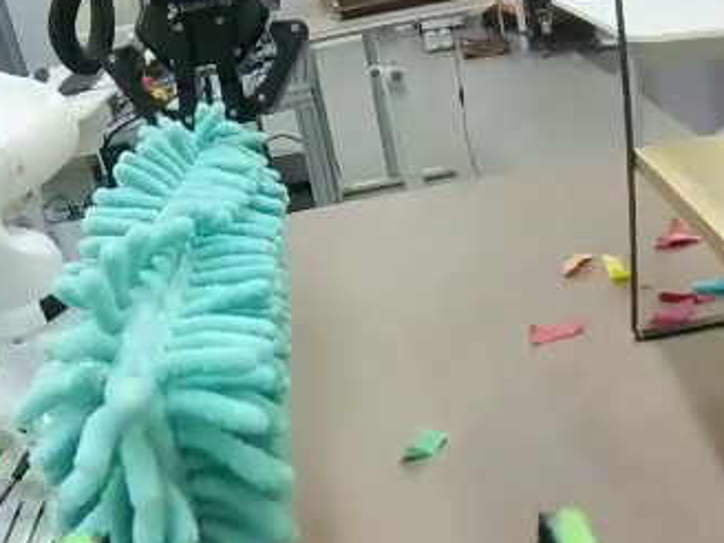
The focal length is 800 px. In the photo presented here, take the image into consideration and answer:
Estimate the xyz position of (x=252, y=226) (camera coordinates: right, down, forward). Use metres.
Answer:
(-0.038, -0.016, 0.278)

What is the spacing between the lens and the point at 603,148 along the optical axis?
3316 millimetres

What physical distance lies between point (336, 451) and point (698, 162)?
32.7 cm

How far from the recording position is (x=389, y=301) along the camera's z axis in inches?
29.33

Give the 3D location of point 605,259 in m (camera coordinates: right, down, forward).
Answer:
(0.230, -0.013, 0.725)

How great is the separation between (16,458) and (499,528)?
55.4cm

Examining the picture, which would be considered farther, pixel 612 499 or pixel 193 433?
pixel 612 499

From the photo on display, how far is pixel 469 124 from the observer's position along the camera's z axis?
387.4 centimetres

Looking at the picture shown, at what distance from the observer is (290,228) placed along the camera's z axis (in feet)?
3.104

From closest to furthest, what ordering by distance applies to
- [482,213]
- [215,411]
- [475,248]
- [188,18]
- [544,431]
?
[215,411], [188,18], [544,431], [475,248], [482,213]

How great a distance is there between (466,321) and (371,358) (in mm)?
91

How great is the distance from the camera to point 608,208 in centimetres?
82.8

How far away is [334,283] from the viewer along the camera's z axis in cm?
79.5

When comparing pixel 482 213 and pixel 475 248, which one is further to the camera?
pixel 482 213

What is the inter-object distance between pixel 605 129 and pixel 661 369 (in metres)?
3.200

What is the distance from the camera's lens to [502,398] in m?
0.587

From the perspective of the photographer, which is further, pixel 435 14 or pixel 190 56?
pixel 435 14

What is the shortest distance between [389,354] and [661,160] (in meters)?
0.277

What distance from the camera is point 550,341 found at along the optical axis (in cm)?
63.8

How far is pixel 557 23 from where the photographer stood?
17.379 feet

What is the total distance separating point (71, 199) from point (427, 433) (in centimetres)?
208.9

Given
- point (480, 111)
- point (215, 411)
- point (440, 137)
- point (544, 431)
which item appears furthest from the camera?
point (480, 111)

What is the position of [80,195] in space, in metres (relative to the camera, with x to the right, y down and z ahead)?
(-0.882, -0.246, 2.386)
